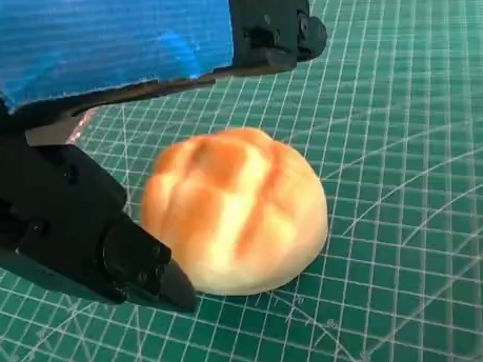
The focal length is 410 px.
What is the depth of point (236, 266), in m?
0.14
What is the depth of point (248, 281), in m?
0.15
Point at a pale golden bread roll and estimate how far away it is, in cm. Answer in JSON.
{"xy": [235, 200], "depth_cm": 14.9}
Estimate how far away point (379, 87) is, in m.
0.23
